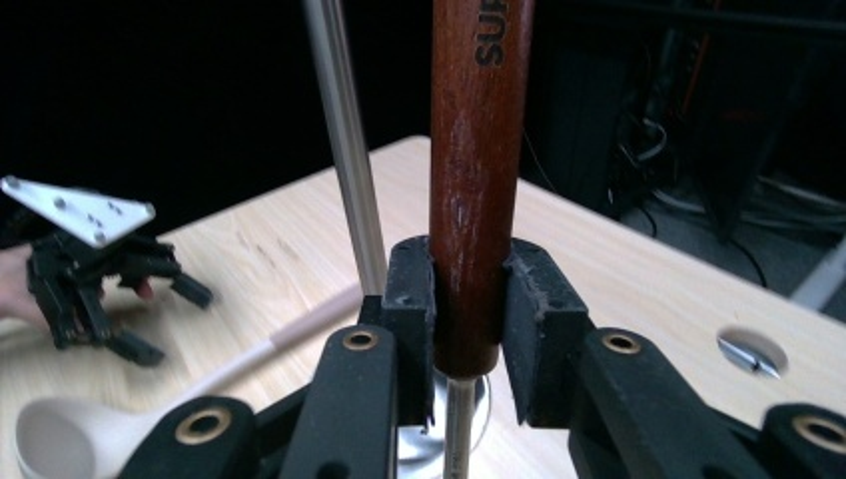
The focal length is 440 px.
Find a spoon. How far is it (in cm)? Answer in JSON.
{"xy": [78, 436], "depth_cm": 33.3}
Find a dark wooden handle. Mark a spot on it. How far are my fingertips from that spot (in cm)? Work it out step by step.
Where the fingertips would meet: at (456, 264), depth ≈ 11.2 cm
Dark wooden handle: at (483, 26), depth ≈ 7.2 cm
Forward = object depth - fingertip depth = 7.2 - 11.2 = -4.0 cm
Right of the fingertips ≈ 0.1 cm
Down from the fingertips ≈ -4.2 cm
Straight-line distance = √(forward² + right² + down²) = √((-4.0)² + 0.1² + (-4.2)²) = 5.8 cm
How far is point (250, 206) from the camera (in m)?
0.59
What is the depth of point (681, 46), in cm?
148.2
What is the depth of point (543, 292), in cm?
7.6
